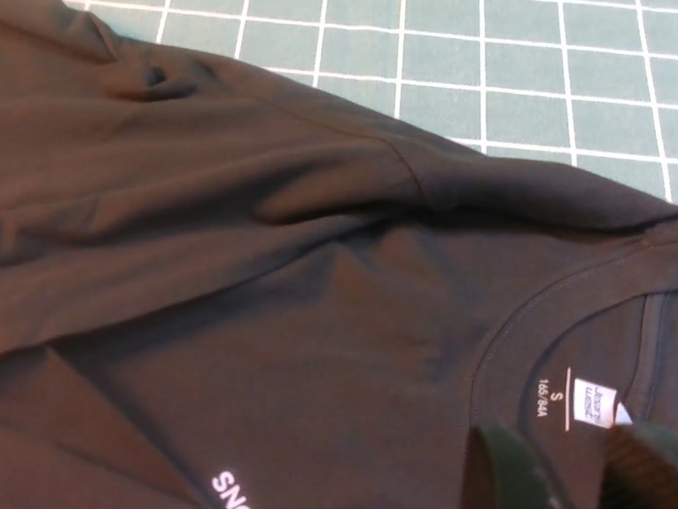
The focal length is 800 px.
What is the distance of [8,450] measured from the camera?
333mm

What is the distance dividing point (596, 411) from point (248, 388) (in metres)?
0.150

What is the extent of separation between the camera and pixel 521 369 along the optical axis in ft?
1.188

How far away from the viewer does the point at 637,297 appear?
37.9cm

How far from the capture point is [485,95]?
453 millimetres

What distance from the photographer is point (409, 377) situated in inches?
14.01

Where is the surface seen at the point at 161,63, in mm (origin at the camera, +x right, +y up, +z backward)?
(-97, 105, -436)

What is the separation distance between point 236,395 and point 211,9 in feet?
0.820

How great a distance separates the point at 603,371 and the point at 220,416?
169 mm

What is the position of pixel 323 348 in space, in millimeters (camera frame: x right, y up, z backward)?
(-7, -42, -360)

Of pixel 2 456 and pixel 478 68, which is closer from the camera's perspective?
pixel 2 456

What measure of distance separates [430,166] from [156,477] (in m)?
0.192

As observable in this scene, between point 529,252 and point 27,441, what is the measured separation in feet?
0.805

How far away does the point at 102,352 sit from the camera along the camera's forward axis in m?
0.356

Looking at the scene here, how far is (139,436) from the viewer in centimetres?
33.9

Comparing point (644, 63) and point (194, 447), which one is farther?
point (644, 63)

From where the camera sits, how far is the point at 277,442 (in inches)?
13.32

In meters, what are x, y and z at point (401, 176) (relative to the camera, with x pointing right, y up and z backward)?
(0.030, 0.038, -0.394)

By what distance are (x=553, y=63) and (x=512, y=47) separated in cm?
2.4

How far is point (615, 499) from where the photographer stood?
0.353 feet
